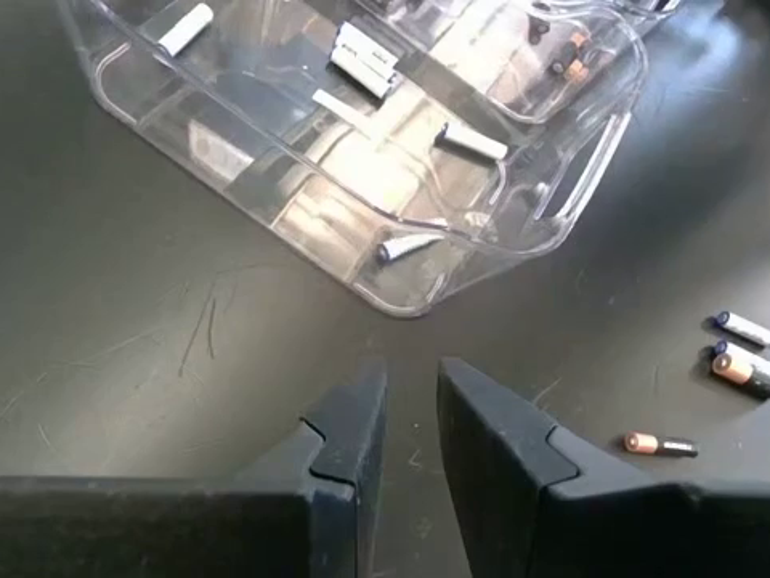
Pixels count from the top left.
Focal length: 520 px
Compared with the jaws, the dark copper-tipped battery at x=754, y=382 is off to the right.
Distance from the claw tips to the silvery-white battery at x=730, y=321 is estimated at 31.7 centimeters.
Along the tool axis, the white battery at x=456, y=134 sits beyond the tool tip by 24.1 centimeters.
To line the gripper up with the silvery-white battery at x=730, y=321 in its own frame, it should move 22.6 centimeters right and 7.4 centimeters down.
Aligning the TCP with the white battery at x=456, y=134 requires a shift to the right.
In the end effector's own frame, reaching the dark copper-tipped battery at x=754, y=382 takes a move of 22.9 centimeters right, 10.2 centimeters down and 18.1 centimeters forward.
